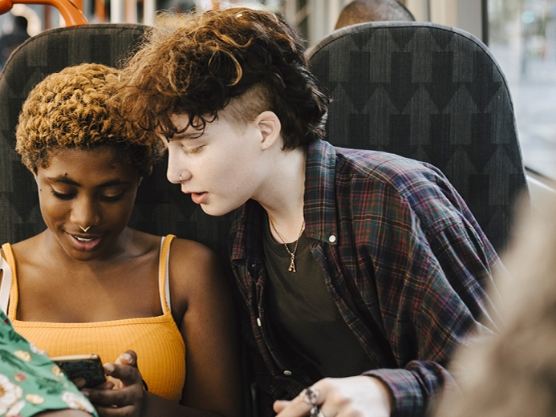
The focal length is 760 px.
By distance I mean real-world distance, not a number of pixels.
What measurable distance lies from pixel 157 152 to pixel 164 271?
0.21 meters

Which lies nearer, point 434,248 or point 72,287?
point 434,248

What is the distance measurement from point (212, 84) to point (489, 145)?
58cm

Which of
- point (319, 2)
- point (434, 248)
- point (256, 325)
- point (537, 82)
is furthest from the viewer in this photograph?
point (319, 2)

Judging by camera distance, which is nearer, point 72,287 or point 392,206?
point 392,206

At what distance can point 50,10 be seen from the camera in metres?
5.75

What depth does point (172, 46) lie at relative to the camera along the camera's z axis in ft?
3.71

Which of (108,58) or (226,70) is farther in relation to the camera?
(108,58)

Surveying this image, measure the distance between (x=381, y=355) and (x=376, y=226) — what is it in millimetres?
212

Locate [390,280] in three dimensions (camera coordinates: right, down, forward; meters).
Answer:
(0.16, 0.10, 1.11)

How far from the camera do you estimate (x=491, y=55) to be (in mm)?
1402

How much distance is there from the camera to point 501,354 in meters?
0.24

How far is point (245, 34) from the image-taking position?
1.11 metres

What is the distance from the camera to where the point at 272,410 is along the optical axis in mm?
1373

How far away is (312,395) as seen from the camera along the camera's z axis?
0.91 meters

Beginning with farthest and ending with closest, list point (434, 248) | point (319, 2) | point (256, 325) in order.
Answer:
point (319, 2), point (256, 325), point (434, 248)

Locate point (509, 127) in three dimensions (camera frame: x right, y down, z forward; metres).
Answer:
(0.43, -0.15, 1.41)

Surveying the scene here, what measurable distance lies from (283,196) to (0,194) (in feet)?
1.78

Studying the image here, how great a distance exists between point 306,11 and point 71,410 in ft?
34.0

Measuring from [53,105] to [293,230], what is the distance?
443 millimetres

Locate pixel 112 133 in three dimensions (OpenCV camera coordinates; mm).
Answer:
(-269, -122, 1235)

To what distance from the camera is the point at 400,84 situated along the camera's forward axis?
1380 millimetres

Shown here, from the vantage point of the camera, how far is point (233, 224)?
1.35 metres
